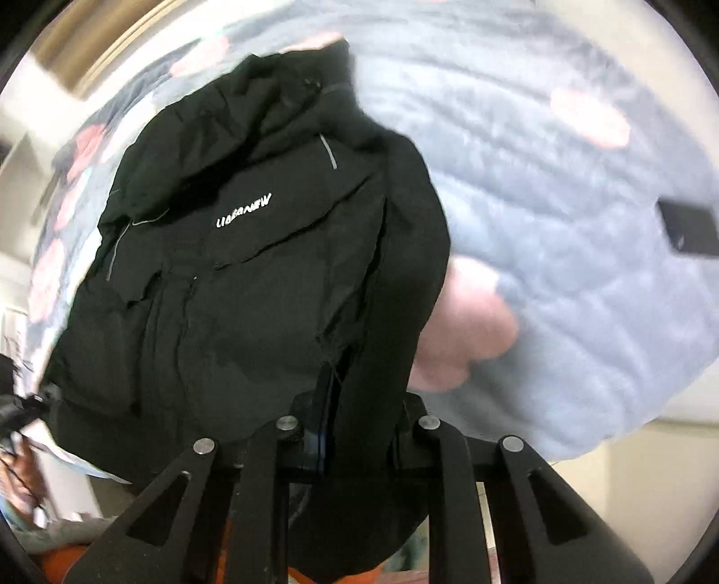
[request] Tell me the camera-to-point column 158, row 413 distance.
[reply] 18.8 centimetres
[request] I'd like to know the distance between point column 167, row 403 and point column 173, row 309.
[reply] 8.6 centimetres
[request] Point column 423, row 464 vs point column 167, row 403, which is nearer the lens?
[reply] point column 423, row 464
